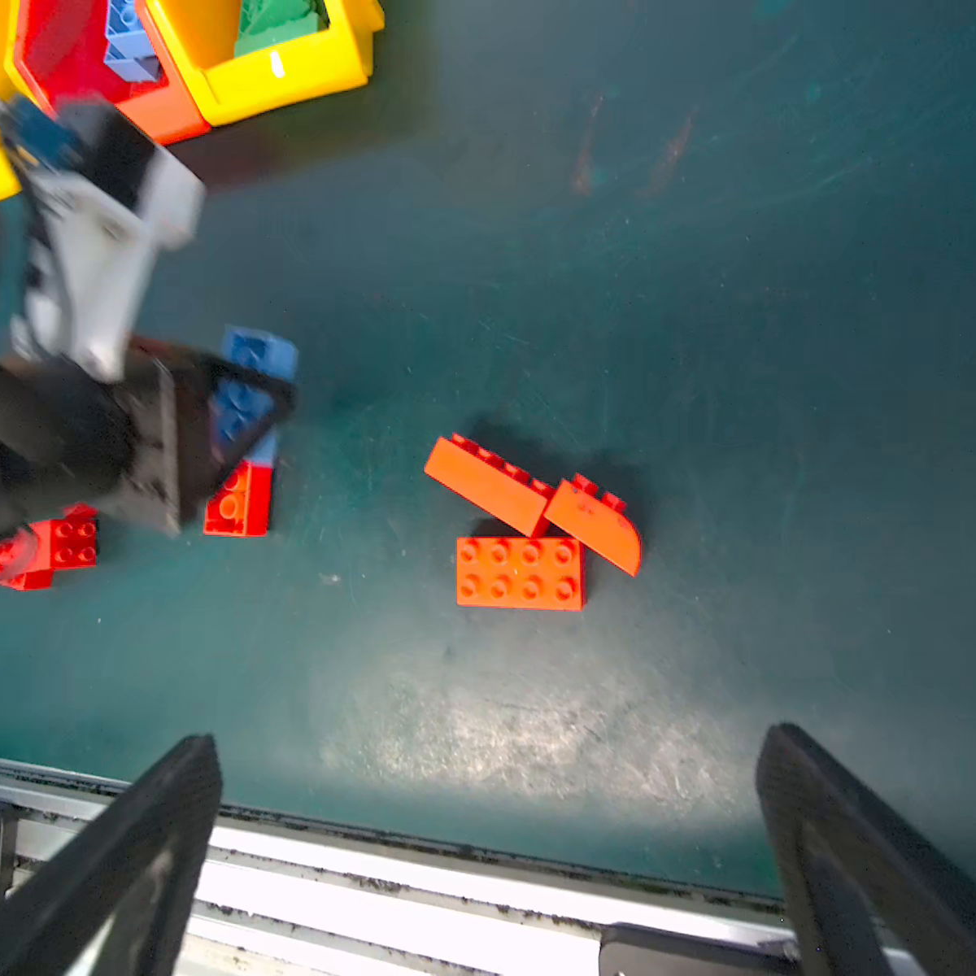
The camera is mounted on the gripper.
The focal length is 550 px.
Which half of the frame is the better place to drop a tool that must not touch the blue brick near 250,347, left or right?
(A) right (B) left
(A) right
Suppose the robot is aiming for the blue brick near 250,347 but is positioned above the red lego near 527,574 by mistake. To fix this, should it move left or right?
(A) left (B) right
(A) left
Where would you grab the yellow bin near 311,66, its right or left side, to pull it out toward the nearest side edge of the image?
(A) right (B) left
(B) left
